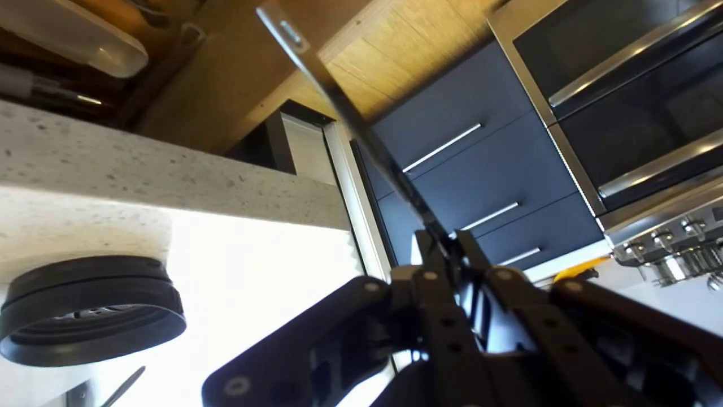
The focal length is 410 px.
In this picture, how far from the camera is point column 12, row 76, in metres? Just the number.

0.263

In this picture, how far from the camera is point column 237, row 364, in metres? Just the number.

0.088

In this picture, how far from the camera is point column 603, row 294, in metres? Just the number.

0.115

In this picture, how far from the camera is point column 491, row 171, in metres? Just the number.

1.006

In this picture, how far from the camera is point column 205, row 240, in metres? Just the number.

0.222

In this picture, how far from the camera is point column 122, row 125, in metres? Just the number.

0.348

